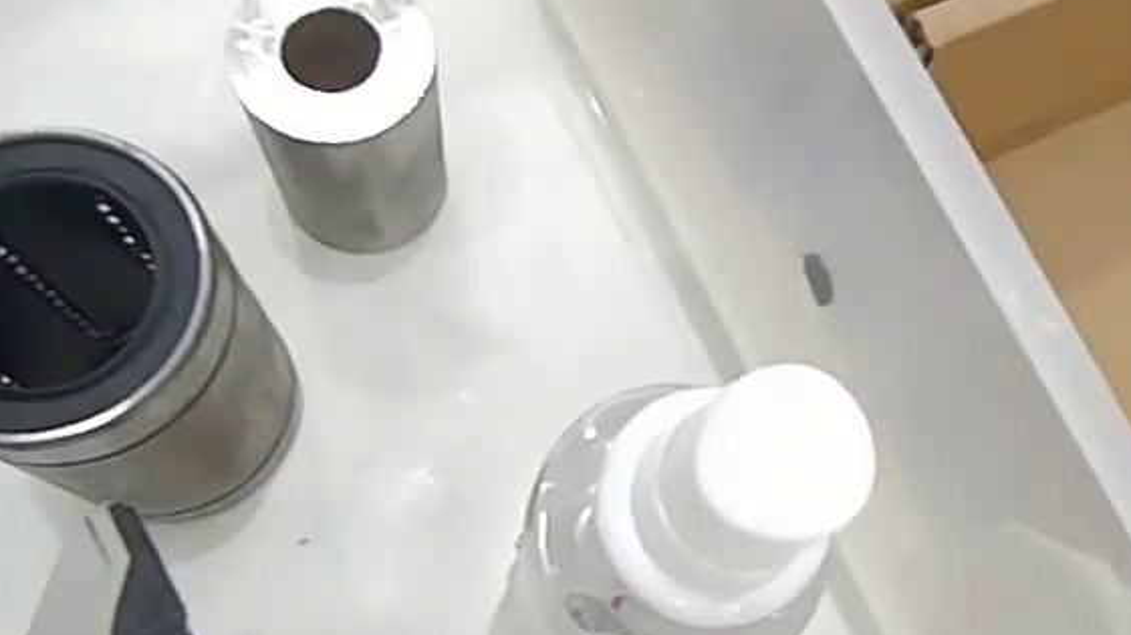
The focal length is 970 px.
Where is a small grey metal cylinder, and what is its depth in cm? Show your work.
Position in the image: (327, 51)
Endpoints: (248, 115), (437, 100)
Size in pixels = √((437 − 248)² + (115 − 100)²) = 190 px
Physical size ≈ 3.4 cm
Depth = focal length × physical size ÷ size in pixels = 970 × 3.4 ÷ 190 = 17.4 cm
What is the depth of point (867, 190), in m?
0.153
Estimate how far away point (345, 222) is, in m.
0.209
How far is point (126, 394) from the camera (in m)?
0.141
